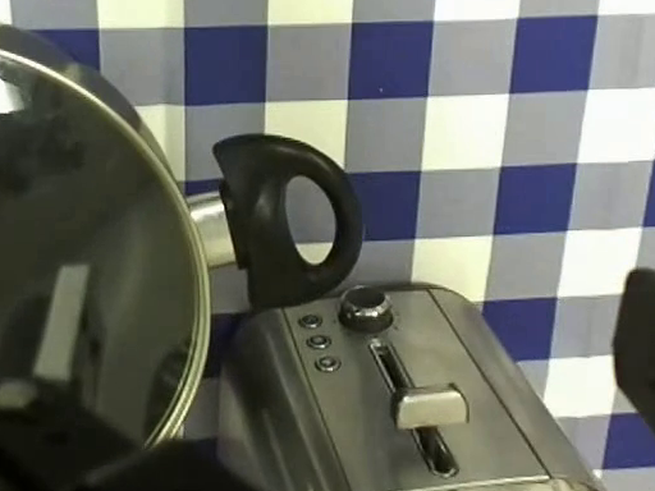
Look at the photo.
quick check: point (115, 380) or point (457, 221) closer to cam?
(A) point (115, 380)
(B) point (457, 221)
A
What distance separates point (457, 221) from point (42, 127)?
(A) 10.0 in
(B) 4.5 in
(C) 6.7 in
A
Range to point (150, 416)?
(A) 33.0 in
(B) 16.5 in
B
